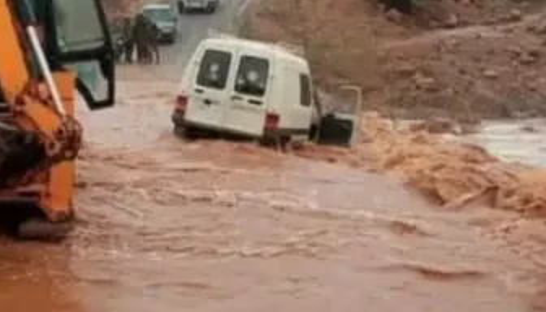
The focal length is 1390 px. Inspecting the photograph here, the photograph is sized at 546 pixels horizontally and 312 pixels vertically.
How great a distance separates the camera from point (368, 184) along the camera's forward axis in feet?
56.4

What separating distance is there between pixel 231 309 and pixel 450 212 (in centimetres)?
622

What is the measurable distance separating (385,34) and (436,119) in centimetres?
1696

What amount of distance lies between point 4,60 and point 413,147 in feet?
45.0

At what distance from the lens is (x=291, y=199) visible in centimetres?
1503

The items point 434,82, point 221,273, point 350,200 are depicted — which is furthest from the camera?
point 434,82

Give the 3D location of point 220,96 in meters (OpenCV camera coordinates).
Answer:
(-0.76, -0.85, 20.00)

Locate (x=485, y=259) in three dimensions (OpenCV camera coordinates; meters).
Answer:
(1.78, 0.86, 11.87)

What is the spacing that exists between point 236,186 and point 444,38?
29.1 meters

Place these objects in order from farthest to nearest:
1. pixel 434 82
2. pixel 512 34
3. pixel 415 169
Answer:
pixel 512 34 > pixel 434 82 > pixel 415 169

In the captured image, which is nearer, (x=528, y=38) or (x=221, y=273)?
(x=221, y=273)

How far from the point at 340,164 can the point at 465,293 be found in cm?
895

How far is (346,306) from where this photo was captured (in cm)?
971

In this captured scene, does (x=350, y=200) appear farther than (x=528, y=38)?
No

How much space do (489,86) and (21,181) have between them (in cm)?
2890

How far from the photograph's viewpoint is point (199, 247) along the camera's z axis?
459 inches

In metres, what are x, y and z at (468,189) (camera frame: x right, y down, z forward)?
(2.42, 0.41, 17.41)

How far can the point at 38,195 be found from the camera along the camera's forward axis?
1051cm

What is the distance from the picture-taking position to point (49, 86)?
9464 millimetres

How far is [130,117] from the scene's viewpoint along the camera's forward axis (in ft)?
82.1

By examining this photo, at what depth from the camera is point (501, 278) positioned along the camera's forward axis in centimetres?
1099

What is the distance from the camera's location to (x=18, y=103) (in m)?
9.45

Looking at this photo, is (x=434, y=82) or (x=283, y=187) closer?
(x=283, y=187)
